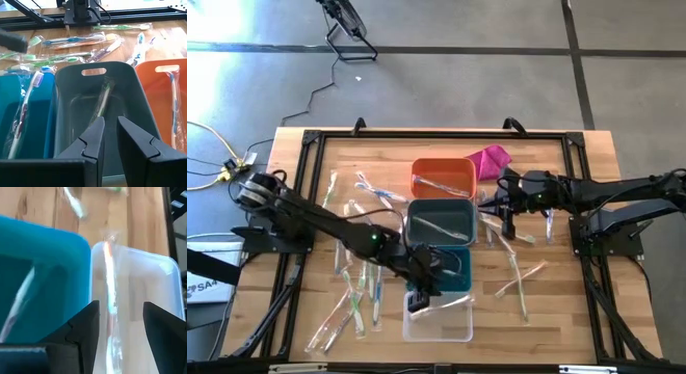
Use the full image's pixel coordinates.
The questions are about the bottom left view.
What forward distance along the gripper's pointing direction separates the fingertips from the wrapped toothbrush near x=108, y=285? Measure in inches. 2.9 inches.
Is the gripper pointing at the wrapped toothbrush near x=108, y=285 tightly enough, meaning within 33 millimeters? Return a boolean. True
